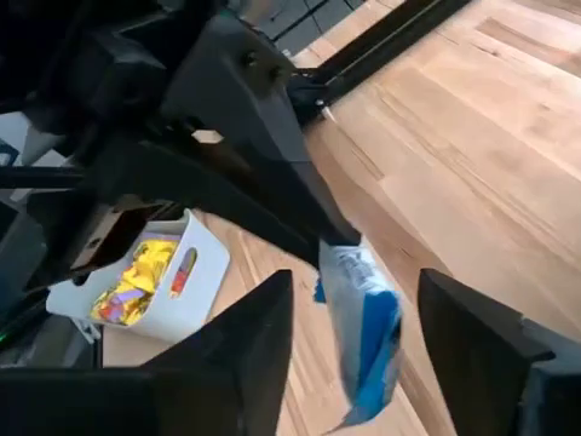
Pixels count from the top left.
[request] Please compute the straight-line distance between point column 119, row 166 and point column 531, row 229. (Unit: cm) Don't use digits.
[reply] Thirty-two centimetres.
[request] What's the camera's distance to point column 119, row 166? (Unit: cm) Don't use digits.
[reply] Thirteen centimetres.
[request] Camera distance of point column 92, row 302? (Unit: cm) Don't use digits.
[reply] Fifty-two centimetres.
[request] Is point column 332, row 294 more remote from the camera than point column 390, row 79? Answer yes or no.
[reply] No.
